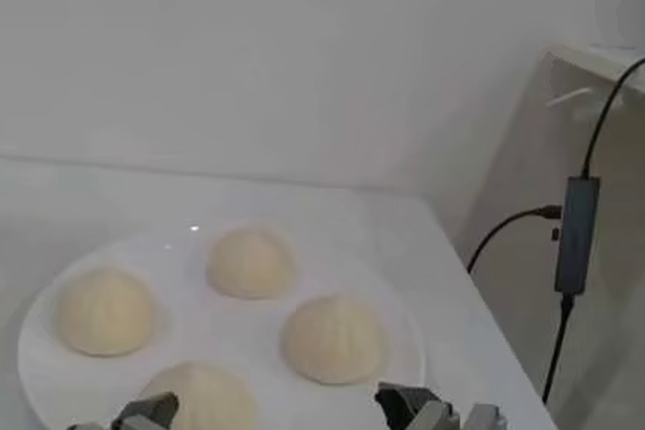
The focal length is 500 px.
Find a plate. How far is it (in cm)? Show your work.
Position in the image: (219, 330)
Opposite edges: (22, 332), (419, 332)
Apparent size = 419 - 22 = 397 px
Physical size ~ 31.5 cm
Distance = focal length * physical size / apparent size = 500 * 31.5 / 397 = 39.7 cm
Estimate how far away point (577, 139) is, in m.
0.586
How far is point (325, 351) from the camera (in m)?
0.388
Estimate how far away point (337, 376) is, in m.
0.383
